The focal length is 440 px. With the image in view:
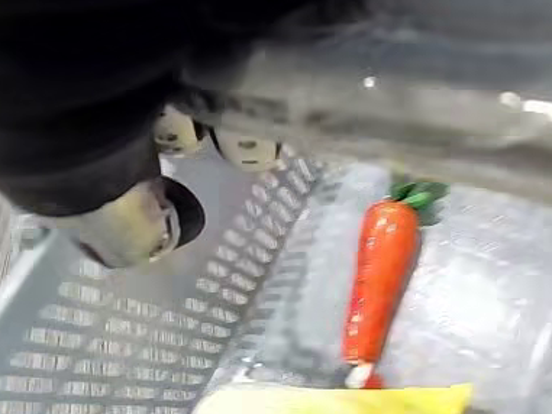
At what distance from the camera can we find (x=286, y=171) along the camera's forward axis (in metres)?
0.349

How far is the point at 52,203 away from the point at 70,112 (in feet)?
0.075

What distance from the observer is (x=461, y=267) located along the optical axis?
315 mm

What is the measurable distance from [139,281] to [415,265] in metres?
0.194

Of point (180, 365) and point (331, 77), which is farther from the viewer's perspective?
point (180, 365)

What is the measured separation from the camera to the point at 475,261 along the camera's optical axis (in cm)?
31.3

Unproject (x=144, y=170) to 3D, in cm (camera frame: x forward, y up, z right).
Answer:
(8.2, 0.7, -2.5)

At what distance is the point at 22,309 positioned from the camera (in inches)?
8.53

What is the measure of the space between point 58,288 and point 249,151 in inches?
6.99

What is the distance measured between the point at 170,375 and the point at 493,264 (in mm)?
238

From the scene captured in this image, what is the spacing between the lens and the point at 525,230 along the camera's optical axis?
30.7 cm

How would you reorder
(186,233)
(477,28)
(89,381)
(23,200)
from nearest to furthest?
(477,28) → (23,200) → (186,233) → (89,381)

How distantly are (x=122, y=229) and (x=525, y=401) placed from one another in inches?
11.01

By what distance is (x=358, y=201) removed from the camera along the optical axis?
36.6 cm

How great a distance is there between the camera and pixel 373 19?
59mm

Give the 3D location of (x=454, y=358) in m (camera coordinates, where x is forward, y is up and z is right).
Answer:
(0.300, -0.098, 0.116)

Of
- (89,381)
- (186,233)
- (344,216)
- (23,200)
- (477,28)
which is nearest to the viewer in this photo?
(477,28)

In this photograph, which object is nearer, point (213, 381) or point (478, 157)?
point (478, 157)

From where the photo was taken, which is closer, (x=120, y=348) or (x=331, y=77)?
(x=331, y=77)

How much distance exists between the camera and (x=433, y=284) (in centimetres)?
31.9

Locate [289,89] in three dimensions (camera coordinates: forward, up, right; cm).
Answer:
(6.5, 1.8, 0.2)

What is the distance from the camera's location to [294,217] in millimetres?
381

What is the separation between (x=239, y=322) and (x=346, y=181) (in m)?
0.148
